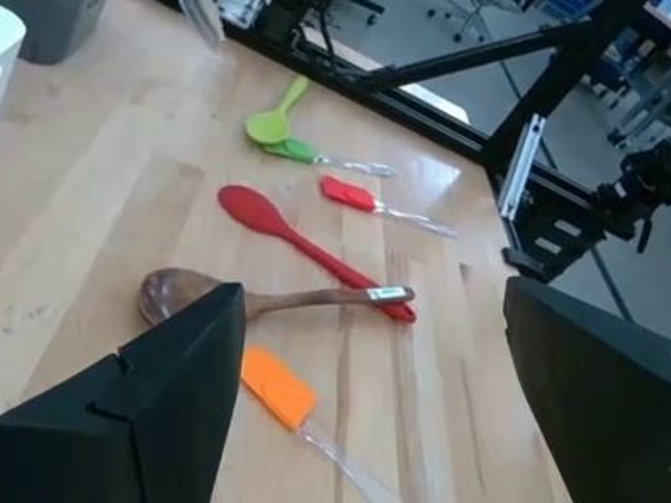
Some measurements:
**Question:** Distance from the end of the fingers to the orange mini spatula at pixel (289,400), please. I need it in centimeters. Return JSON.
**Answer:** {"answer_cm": 26.8}

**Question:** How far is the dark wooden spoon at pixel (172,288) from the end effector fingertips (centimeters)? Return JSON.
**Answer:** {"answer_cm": 26.2}

